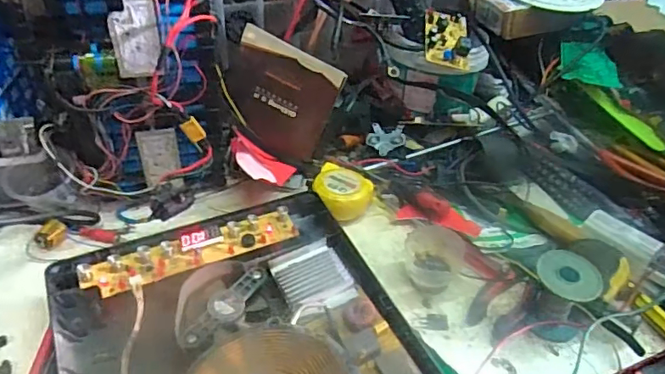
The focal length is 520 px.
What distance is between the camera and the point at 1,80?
0.533 meters

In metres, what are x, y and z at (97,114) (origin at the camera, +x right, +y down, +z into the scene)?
(-0.232, -0.073, 0.530)

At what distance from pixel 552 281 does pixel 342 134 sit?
0.338 m

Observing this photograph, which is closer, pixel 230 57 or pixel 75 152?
pixel 75 152

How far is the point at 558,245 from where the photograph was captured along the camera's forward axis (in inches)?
22.72

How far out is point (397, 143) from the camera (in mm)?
652

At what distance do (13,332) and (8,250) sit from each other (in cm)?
11.3

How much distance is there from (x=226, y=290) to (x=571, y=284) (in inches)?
12.47

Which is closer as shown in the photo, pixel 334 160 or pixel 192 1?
pixel 192 1

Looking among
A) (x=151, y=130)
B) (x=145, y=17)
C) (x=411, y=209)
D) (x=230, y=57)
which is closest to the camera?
(x=145, y=17)

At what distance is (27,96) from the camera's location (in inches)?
22.41

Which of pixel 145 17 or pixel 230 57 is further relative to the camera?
pixel 230 57

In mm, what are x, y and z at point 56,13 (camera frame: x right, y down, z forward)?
(-254, -161, 494)

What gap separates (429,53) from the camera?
633 millimetres

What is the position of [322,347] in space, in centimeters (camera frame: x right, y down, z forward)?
(-0.7, 13.2, 43.5)

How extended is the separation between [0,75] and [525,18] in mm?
612

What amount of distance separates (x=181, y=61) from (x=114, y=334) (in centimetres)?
25.9

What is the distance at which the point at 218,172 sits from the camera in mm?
640

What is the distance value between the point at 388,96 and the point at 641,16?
0.347m

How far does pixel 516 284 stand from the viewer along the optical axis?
0.547 meters

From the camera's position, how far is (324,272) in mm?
508

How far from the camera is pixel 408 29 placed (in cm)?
68.5

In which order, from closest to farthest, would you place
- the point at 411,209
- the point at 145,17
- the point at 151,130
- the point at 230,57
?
the point at 145,17
the point at 151,130
the point at 411,209
the point at 230,57
